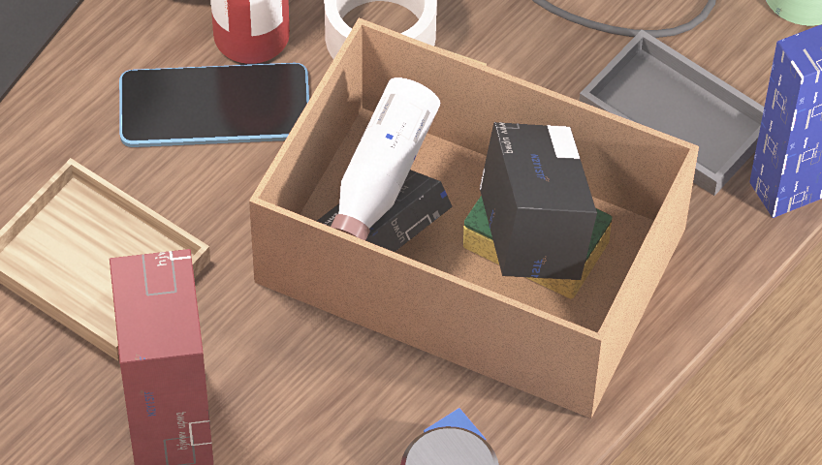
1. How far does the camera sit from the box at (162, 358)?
About 2.13 m from the camera.
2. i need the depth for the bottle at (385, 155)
Approximately 2.31 m.
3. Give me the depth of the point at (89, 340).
Depth: 2.34 m.
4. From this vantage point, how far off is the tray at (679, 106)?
Roughly 2.47 m.
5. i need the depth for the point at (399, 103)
That's 2.33 m.
